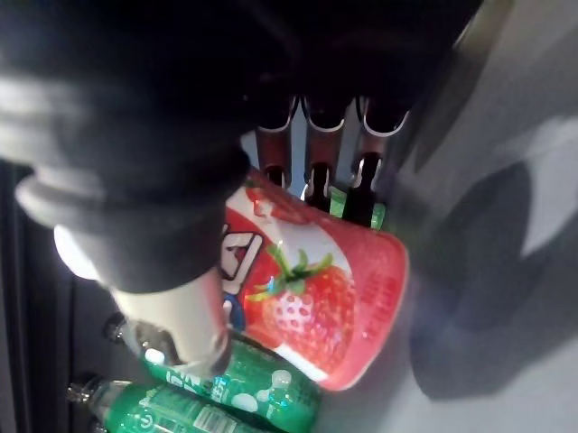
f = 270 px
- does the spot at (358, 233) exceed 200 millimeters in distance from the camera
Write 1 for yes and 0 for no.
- 0
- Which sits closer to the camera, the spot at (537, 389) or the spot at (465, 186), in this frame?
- The spot at (537, 389)
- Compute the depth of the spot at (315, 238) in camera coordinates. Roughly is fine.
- 93 millimeters
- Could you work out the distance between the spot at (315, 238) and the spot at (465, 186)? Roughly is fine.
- 77 millimeters
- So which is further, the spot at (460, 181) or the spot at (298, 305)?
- The spot at (460, 181)
